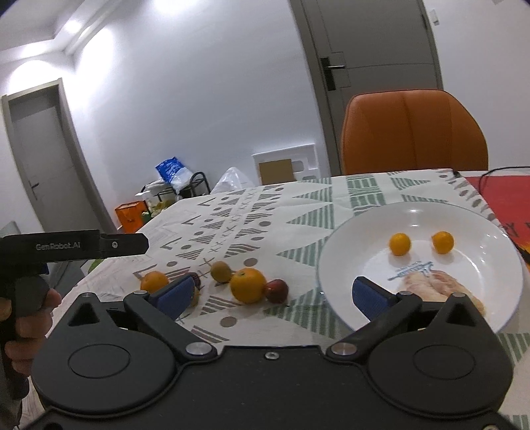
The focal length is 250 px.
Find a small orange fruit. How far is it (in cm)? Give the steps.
Position in the image: (247, 282)
Edge pixels: (248, 267), (248, 303)
Size in pixels = 303 - 267 = 36 px
Physical size ≈ 3.8 cm
Distance from the camera = focal length · physical size / size in pixels = 250 · 3.8 / 36 = 26.4 cm
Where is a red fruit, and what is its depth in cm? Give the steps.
Position in the image: (277, 290)
Edge pixels: (264, 291), (288, 291)
Size in pixels = 288 - 264 = 24 px
Physical size ≈ 2.3 cm
Distance from the camera = focal length · physical size / size in pixels = 250 · 2.3 / 24 = 24.0 cm
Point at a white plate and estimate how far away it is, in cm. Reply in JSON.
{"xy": [483, 260], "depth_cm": 18.2}
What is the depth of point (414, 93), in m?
0.621
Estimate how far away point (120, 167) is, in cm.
222.7
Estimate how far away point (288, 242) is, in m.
0.333
